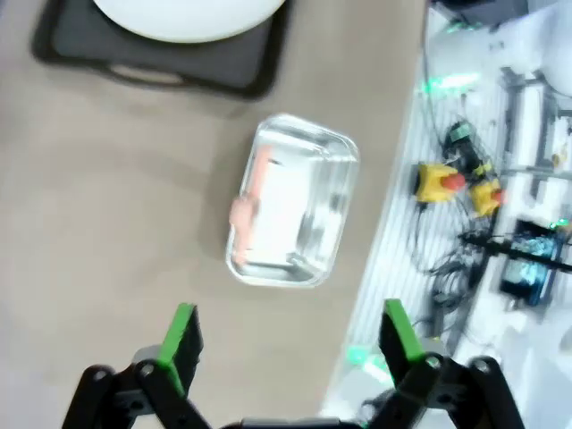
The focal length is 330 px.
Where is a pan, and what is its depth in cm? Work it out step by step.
Position in the image: (335, 205)
Endpoints: (268, 286), (315, 123)
Apparent size = sqrt((315 - 268)^2 + (286 - 123)^2) = 170 px
Real size ≈ 19.0 cm
Depth = focal length * real size / apparent size = 330 * 19.0 / 170 = 36.9 cm
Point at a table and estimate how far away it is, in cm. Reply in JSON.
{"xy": [106, 223], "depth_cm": 33.0}
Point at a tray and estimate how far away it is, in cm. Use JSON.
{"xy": [179, 77], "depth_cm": 32.8}
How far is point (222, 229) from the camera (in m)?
0.387
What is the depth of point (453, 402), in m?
0.088
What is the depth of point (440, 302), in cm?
74.5
